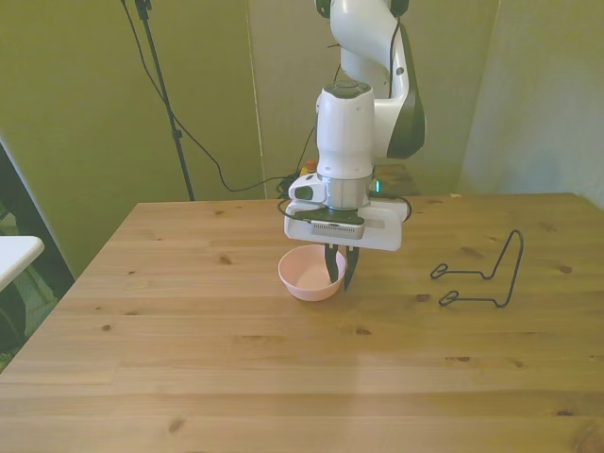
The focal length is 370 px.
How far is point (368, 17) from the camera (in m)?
0.650
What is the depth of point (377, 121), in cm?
59.4
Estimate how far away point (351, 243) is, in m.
0.622
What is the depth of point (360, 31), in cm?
66.3
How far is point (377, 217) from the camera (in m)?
0.592
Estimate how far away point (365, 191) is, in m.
0.574
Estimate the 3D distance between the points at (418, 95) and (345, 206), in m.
0.223
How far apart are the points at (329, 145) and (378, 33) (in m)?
0.262
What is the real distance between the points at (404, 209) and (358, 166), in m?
0.106
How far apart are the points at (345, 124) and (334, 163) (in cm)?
6.0
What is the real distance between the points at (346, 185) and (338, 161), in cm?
3.7
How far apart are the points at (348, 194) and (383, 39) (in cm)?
30.0
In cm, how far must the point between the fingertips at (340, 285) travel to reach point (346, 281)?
2.5
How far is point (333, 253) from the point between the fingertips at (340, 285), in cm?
7.3
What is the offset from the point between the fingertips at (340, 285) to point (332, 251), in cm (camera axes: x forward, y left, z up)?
-3.7, 1.7, 6.4
